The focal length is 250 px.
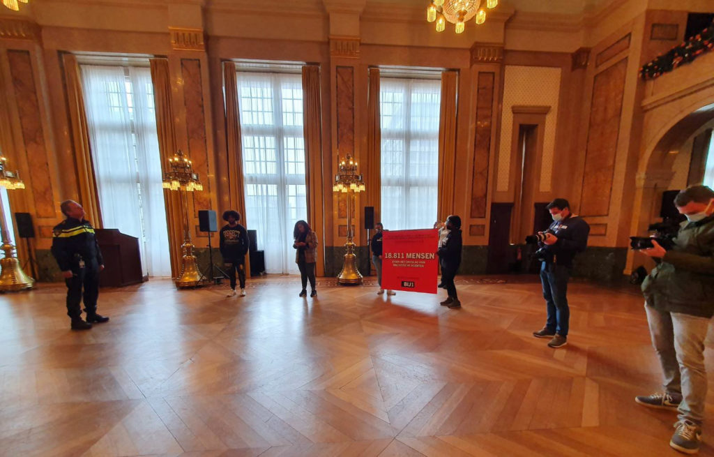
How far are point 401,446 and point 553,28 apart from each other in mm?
9102

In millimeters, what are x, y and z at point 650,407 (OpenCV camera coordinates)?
(2236, 1363, 1913)

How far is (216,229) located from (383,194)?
4.09 meters

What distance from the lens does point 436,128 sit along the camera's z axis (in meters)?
6.69

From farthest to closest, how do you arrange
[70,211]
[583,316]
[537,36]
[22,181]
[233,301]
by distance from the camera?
1. [537,36]
2. [22,181]
3. [233,301]
4. [583,316]
5. [70,211]

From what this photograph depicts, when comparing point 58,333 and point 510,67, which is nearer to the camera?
point 58,333

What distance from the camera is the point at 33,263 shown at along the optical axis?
5.82 m

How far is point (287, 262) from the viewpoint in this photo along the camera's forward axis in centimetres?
675

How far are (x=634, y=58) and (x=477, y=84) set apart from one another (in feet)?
9.75

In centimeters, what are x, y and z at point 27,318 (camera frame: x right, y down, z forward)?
(-487, 133, 372)

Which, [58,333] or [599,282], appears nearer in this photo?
[58,333]

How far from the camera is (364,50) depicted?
6.17m

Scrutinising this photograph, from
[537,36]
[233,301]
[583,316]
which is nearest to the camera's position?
[583,316]

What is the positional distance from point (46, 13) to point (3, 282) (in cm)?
579

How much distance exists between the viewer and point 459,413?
188 centimetres

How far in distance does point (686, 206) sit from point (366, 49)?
21.4 ft

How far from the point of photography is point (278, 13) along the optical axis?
5.89m

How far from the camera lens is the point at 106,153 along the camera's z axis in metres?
6.14

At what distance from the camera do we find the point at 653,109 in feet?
16.9

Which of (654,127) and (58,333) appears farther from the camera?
(654,127)

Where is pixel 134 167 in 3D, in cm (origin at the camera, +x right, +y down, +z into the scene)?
(-555, -153, 627)

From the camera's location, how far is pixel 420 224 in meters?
6.97

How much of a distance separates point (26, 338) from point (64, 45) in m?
6.48
